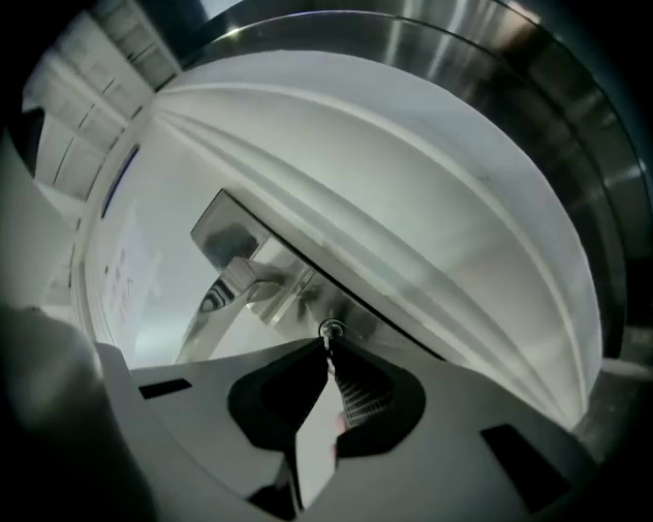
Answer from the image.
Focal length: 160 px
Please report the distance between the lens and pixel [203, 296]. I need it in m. 0.149
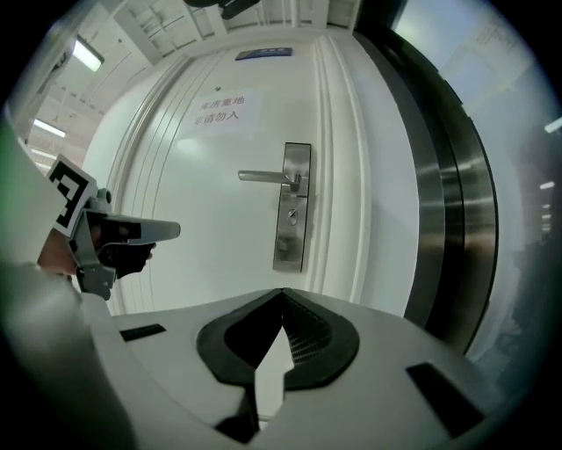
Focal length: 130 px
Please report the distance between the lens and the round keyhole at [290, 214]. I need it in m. 0.306
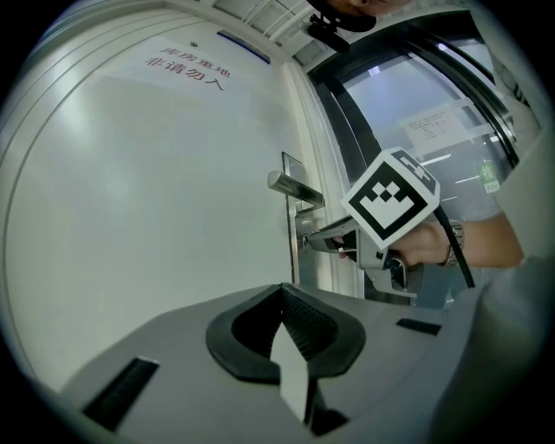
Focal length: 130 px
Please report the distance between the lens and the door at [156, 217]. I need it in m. 0.108
